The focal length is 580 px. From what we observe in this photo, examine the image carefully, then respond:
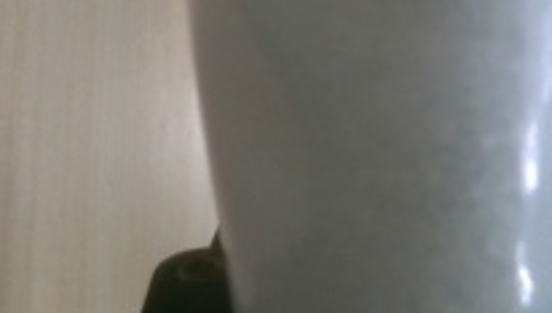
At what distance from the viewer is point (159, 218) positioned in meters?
0.241

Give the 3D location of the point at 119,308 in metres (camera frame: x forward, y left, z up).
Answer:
(0.224, 0.057, -0.056)

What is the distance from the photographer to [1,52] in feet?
0.574

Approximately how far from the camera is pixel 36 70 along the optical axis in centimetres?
18.6

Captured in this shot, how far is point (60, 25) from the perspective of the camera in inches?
7.57

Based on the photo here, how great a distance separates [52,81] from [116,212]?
0.054 metres

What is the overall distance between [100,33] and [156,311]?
0.154 meters

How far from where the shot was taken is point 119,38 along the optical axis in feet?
0.706

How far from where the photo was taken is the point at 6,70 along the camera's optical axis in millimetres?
177

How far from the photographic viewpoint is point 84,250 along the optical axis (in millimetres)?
207

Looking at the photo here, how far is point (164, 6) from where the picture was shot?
0.237 meters

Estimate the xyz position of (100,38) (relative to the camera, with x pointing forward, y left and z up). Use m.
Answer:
(0.208, 0.060, 0.041)

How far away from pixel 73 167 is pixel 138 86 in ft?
0.136

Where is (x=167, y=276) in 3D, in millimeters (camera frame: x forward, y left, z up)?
(81, 14, -16)

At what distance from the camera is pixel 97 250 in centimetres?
21.3
